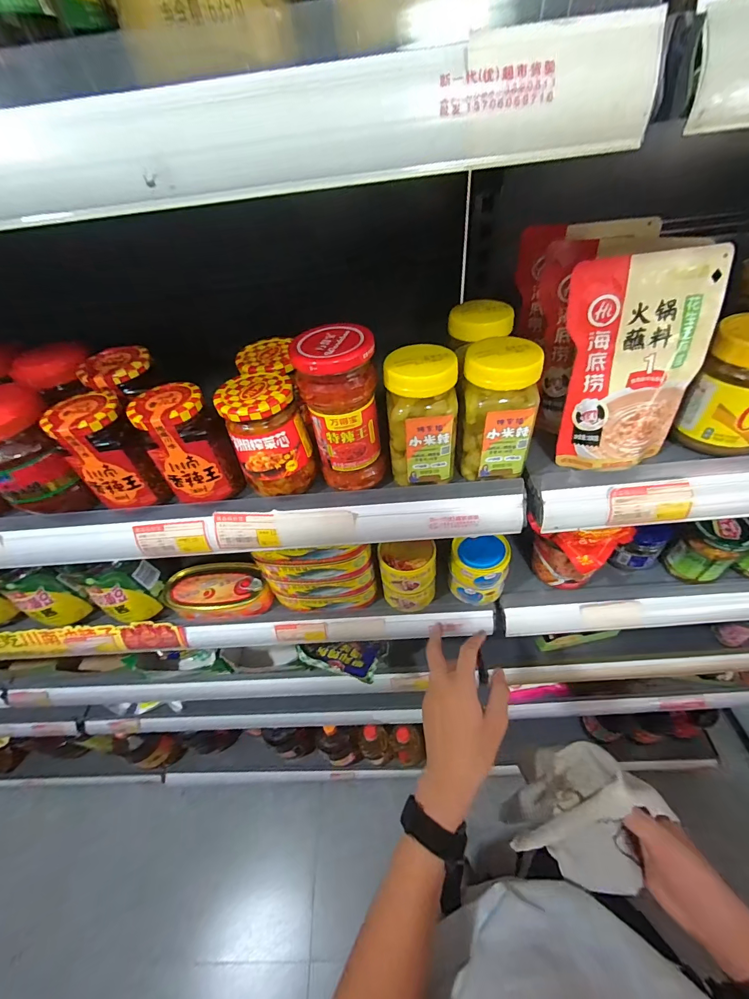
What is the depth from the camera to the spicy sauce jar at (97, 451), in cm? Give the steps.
Opposite edges: (72, 397), (137, 509)
Real size across the line of sight ~ 11.7 cm
Apparent size = sqrt((137 - 72)**2 + (509 - 397)**2) = 129 px
Focal length ~ 380 px
Distance = focal length * real size / apparent size = 380 * 11.7 / 129 = 34.5 cm
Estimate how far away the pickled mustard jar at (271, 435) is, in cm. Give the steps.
Opposite edges: (248, 375), (287, 495)
Real size across the line of sight ~ 11.4 cm
Apparent size = sqrt((287 - 248)**2 + (495 - 375)**2) = 126 px
Distance = focal length * real size / apparent size = 380 * 11.4 / 126 = 34.4 cm
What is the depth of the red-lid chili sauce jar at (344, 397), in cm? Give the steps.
Opposite edges: (329, 325), (346, 491)
Real size across the line of sight ~ 14.5 cm
Apparent size = sqrt((346 - 329)**2 + (491 - 325)**2) = 167 px
Distance = focal length * real size / apparent size = 380 * 14.5 / 167 = 33.0 cm
